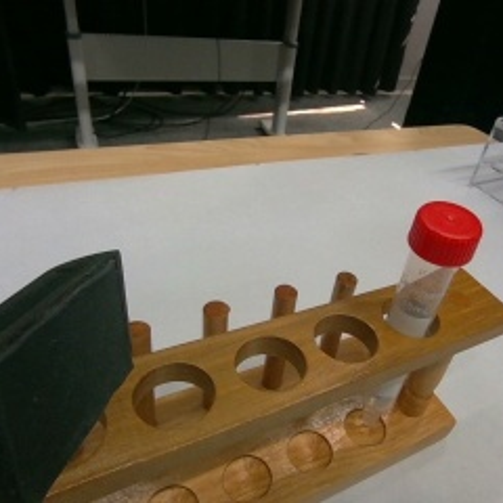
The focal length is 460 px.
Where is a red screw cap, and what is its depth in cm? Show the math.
Pixel: (447, 229)
Endpoints: (412, 223), (476, 245)
Apparent size = √((476 - 412)² + (245 - 223)²) = 68 px
Real size ≈ 2.0 cm
Depth = focal length × real size / apparent size = 460 × 2.0 / 68 = 13.5 cm
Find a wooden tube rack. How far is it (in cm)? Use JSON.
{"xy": [223, 441], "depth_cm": 12.6}
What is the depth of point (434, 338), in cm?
16.8
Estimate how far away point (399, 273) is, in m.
0.335
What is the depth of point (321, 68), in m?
2.368
